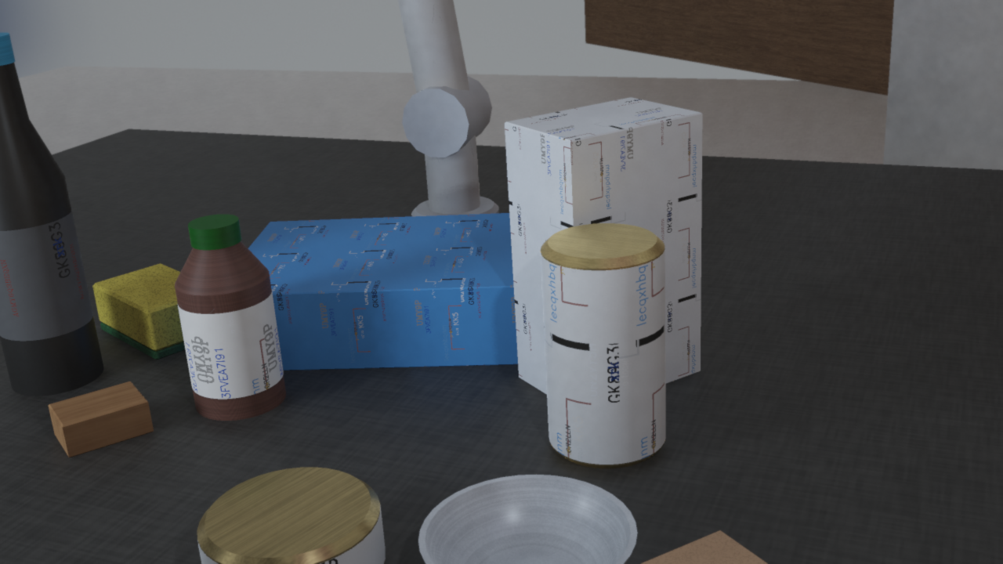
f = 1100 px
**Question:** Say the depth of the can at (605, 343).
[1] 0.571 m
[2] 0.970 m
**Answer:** [1]

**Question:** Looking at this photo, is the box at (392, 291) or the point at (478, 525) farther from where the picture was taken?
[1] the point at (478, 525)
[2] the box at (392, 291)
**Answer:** [2]

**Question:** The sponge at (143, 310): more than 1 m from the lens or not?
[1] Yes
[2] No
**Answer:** [2]

